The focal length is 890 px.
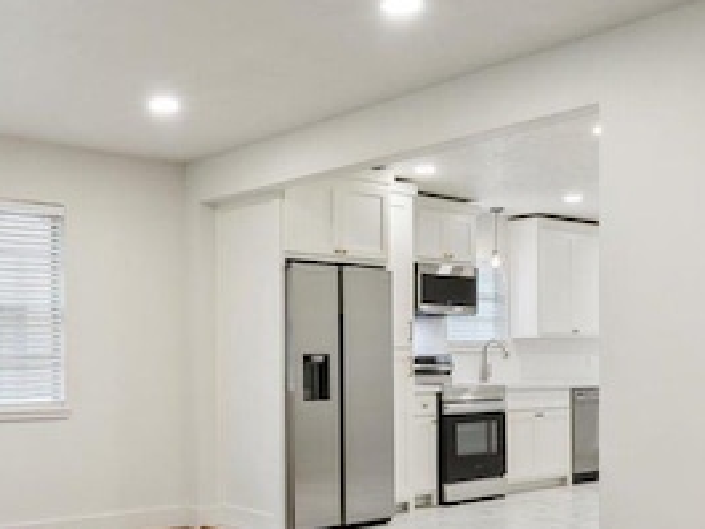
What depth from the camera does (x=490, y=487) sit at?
753cm

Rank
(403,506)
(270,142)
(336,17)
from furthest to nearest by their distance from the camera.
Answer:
(403,506) > (270,142) > (336,17)

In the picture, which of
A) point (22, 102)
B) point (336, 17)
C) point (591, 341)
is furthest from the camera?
point (591, 341)

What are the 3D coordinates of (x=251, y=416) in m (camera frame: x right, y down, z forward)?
(-0.69, 1.03, 5.90)

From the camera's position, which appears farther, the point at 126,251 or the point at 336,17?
the point at 126,251

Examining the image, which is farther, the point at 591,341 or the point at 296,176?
the point at 591,341

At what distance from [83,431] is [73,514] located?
21.8 inches

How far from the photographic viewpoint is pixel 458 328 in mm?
8369

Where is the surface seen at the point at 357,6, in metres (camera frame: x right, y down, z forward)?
(0.00, -1.01, 3.70)

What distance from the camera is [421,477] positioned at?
701cm

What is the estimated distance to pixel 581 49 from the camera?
411cm

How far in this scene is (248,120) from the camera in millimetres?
5337

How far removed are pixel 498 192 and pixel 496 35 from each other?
3.77 meters

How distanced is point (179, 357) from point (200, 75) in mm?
2483

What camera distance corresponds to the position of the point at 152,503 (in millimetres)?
6042

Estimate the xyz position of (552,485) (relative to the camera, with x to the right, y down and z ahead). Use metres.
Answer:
(1.84, 2.08, 8.36)

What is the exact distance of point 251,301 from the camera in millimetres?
6011

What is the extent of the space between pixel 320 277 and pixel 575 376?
13.8ft

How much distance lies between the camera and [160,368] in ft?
20.3

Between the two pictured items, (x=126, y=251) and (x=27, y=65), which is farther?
(x=126, y=251)

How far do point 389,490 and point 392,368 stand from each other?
89 centimetres

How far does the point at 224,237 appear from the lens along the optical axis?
6305 millimetres

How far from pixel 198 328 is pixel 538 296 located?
3645mm
